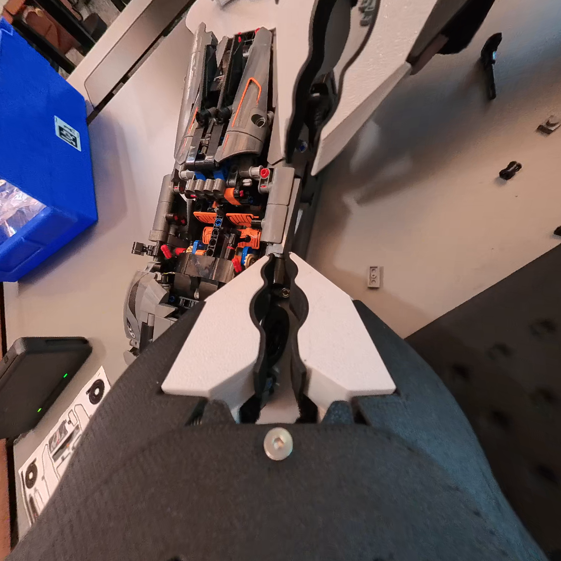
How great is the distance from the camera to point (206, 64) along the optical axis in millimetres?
160

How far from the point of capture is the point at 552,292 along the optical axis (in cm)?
11.6

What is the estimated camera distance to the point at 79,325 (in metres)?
0.277

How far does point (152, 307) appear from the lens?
0.544ft

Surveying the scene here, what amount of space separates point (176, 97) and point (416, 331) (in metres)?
0.375

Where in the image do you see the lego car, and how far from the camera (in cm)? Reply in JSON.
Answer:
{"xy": [224, 170], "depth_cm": 15.8}

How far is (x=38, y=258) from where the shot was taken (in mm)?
315

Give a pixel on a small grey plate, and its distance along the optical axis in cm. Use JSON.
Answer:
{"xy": [375, 277], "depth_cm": 16.2}

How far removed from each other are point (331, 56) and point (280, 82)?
4.1 centimetres

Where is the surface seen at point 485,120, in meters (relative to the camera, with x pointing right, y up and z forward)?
(0.140, 0.109, 0.160)

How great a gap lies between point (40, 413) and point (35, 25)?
3425 mm

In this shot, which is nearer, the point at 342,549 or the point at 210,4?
the point at 342,549

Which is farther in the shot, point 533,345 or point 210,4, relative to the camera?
point 210,4

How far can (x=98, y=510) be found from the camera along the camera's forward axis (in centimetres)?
4.1

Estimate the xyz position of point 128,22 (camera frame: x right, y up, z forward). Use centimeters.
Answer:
(-25.7, 43.6, 39.7)

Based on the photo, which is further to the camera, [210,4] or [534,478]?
[210,4]

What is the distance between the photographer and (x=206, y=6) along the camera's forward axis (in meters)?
0.310

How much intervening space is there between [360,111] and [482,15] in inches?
2.27

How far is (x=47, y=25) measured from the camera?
2.024 metres
